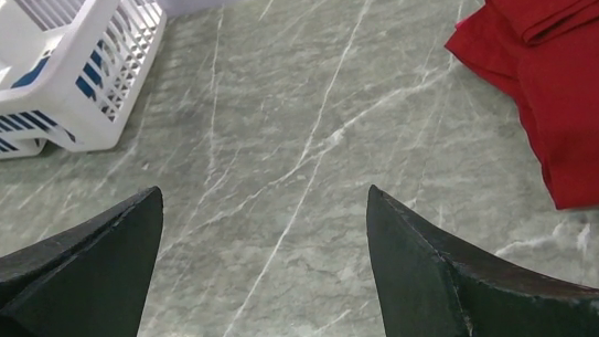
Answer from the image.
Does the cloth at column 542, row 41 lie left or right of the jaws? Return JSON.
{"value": "right"}
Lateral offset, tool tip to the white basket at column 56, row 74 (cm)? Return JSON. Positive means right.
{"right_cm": -22.0}
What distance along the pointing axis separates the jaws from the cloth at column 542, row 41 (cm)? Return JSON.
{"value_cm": 20.0}
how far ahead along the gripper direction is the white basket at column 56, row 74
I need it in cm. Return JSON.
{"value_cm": 25.0}
